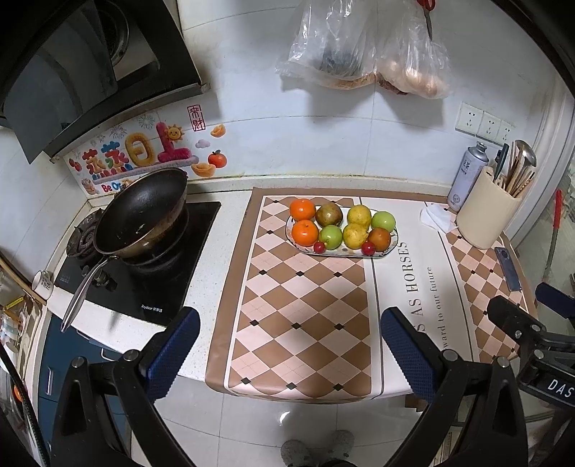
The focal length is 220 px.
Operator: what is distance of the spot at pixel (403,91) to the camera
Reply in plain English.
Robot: Roughly 359 mm from the viewpoint.
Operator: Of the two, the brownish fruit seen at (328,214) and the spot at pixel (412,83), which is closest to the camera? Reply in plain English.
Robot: I'd say the spot at pixel (412,83).
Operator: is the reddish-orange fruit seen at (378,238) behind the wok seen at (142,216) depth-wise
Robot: Nope.
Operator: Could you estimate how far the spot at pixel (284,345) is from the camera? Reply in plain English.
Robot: 391 mm from the camera.
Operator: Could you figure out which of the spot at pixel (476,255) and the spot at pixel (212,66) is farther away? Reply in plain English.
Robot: The spot at pixel (476,255), I'd say.
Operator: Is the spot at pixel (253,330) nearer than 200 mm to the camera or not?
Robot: Nope.
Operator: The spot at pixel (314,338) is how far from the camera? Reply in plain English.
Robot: 394 mm from the camera.
